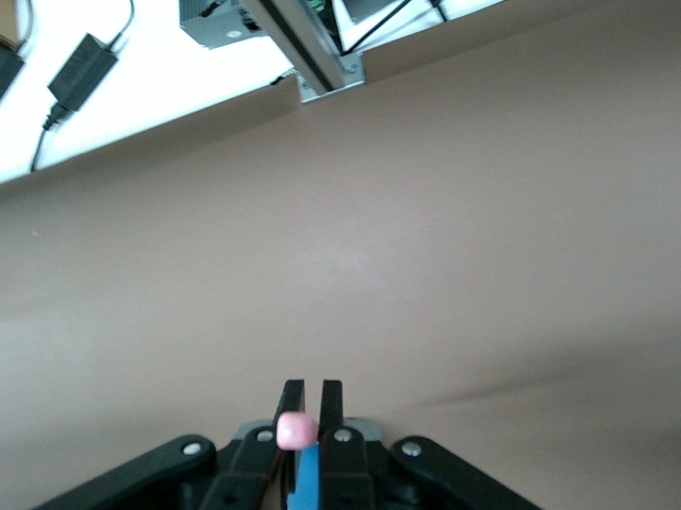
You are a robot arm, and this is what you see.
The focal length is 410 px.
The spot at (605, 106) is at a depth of 0.402 metres.
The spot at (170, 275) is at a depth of 0.543 metres.
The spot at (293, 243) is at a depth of 0.494 metres.
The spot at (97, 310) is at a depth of 0.575 metres.
